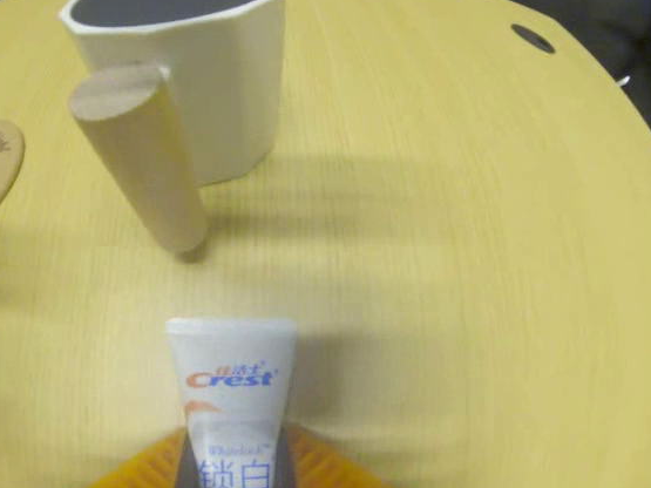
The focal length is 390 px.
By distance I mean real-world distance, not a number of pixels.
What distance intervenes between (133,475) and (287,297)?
94 mm

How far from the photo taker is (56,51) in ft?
0.607

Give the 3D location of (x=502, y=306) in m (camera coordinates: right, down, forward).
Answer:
(0.085, 0.030, 0.162)

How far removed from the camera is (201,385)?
113 millimetres

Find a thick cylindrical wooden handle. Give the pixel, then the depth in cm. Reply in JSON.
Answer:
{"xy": [140, 155], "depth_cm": 7.4}

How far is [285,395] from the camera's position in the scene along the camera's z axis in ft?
0.404

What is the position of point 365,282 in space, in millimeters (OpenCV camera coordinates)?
(17, 17, 154)

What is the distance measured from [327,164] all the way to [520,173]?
11.7 cm

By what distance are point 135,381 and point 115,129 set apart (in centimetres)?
11.0

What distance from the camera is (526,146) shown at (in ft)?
0.682

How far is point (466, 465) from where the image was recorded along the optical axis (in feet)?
0.435

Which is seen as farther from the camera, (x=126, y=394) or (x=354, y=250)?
(x=354, y=250)

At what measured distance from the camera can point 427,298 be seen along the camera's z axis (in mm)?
157

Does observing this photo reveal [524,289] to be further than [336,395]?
Yes

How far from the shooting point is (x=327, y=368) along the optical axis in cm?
13.8

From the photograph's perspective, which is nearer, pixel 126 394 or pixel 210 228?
pixel 126 394

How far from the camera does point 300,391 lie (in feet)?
0.437

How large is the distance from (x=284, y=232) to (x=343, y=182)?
4.0 centimetres
